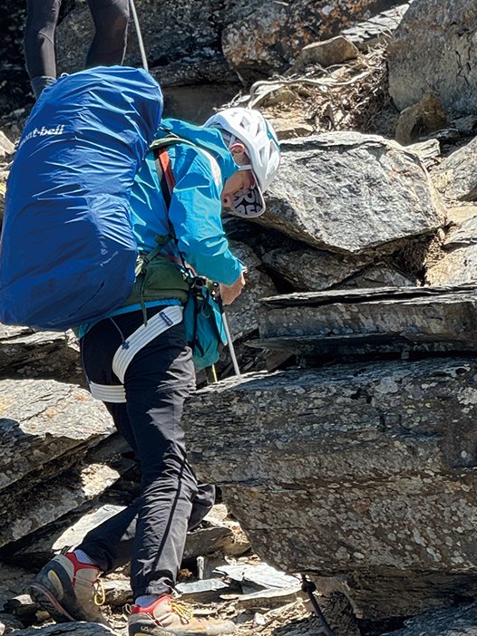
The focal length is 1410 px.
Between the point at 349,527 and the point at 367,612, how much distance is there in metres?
0.60

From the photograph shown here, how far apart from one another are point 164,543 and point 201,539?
112 cm

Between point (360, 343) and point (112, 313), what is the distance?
5.01ft

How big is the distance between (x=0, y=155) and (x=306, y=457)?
7.37m

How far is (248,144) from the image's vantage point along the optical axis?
833 cm

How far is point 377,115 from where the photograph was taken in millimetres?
12997

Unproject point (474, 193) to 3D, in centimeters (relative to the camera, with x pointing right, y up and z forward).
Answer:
(182, 96, 1084)

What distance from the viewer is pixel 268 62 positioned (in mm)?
14863

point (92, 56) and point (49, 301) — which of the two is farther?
point (92, 56)

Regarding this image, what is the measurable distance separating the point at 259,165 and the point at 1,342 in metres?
2.40

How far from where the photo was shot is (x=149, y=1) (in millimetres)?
16152

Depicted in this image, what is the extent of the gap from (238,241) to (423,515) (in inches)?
160

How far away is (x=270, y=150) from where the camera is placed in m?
8.49

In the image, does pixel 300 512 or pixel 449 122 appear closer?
pixel 300 512

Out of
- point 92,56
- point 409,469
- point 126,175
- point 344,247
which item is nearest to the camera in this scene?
point 409,469

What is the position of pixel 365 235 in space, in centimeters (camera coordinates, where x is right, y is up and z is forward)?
(87, 57, 962)

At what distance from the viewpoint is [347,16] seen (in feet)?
48.9

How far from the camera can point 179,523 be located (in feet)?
25.5

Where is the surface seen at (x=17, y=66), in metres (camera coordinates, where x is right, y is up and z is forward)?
(-2.80, 3.19, 17.78)

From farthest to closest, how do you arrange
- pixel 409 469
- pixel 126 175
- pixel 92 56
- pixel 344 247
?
1. pixel 92 56
2. pixel 344 247
3. pixel 126 175
4. pixel 409 469

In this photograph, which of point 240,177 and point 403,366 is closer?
point 403,366

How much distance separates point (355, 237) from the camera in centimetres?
964

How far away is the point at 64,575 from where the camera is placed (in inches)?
315
